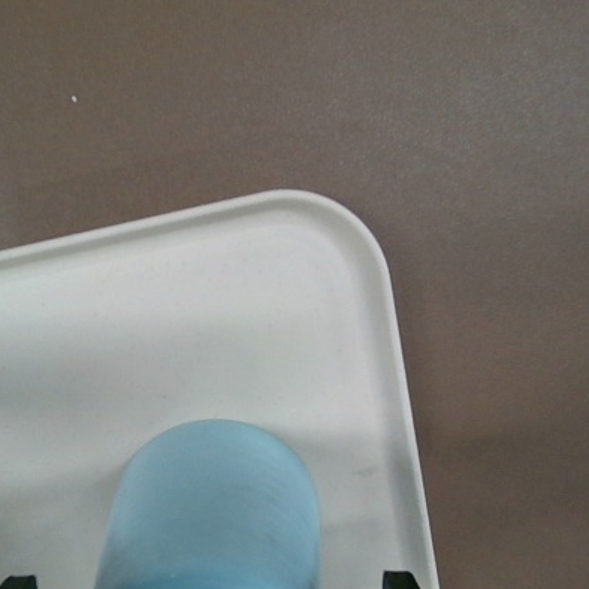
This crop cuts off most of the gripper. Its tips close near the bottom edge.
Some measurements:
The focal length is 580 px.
How much further along its pointing direction must the tool tip go to reach the level of the beige tray @ 214,313? (in centimeters) 4.1cm.
Wrist camera view: which way, up or down, to aim the gripper at the light blue cup @ 205,574? Up.
For the hand to aim right at the beige tray @ 214,313, up or down according to its camera? Up.
